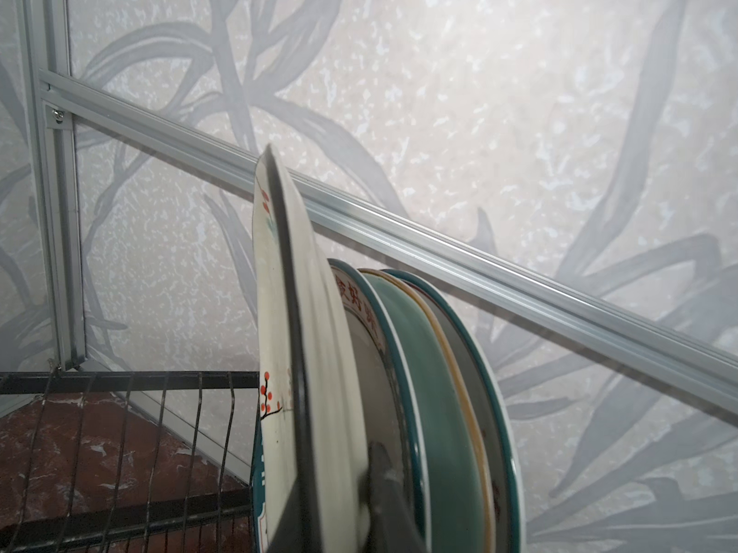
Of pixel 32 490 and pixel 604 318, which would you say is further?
pixel 32 490

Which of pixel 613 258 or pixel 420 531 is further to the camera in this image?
pixel 613 258

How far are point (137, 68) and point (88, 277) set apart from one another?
12.07 inches

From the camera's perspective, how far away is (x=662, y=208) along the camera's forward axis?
0.816 feet

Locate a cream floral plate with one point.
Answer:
(317, 359)

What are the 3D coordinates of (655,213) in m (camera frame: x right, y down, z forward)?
(0.211, -0.044, 0.251)

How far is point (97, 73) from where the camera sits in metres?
0.34

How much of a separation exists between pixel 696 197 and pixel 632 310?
0.281 feet

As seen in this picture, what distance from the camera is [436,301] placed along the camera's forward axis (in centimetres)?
15.5

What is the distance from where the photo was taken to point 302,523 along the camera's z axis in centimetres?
6.6

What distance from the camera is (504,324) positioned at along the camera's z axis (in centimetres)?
30.4

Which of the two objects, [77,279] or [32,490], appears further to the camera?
[77,279]

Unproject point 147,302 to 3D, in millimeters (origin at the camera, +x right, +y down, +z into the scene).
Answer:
(-326, 36, 430)

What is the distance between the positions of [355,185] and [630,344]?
0.824 ft

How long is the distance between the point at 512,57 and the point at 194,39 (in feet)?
0.98

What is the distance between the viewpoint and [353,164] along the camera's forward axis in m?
0.30

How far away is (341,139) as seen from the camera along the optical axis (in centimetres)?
29.4

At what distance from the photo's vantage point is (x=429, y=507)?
0.337 feet
